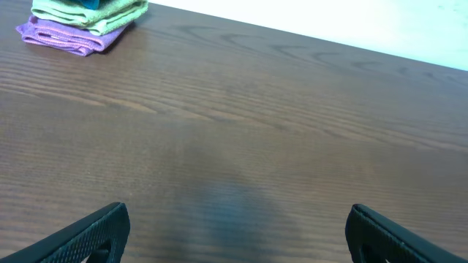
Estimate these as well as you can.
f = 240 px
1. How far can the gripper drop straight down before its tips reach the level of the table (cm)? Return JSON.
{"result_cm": 13.5}
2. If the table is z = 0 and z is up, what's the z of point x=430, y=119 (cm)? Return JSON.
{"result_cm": 0.0}
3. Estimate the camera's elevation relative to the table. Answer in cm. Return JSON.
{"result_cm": 22.6}
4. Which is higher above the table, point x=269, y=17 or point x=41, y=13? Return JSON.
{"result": "point x=41, y=13"}
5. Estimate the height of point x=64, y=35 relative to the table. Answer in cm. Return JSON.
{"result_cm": 2.4}
